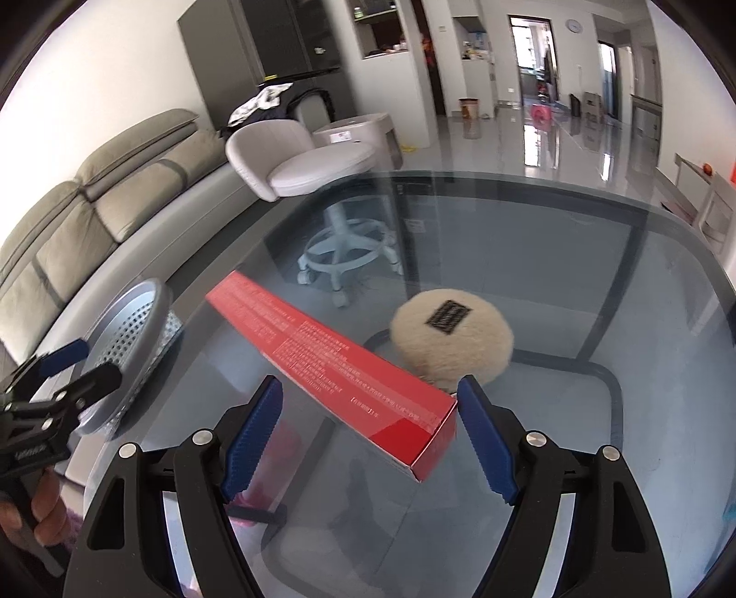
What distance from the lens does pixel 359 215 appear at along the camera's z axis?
0.38 meters

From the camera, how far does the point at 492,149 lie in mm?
1980

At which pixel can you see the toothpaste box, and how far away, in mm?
(331, 363), 128 mm

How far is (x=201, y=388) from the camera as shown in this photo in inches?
8.77

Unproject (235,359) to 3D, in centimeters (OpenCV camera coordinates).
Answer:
(-12.3, 4.2, 23.9)

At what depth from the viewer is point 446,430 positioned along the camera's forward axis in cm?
10.1

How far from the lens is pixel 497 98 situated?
3185mm

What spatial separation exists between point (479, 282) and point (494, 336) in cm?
11.4

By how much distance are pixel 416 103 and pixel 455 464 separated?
2.28 meters

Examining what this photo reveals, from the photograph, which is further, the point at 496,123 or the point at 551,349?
the point at 496,123

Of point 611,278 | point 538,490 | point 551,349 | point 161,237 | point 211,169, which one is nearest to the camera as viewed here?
point 538,490

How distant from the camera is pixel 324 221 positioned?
0.39 meters

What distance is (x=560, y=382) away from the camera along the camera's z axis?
0.16m

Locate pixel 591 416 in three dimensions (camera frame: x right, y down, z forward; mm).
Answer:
(144, 66, 131)

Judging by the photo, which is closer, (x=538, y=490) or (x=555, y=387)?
(x=538, y=490)

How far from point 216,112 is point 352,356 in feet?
6.71

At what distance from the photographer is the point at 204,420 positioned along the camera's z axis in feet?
0.64

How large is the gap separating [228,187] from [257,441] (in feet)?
2.86
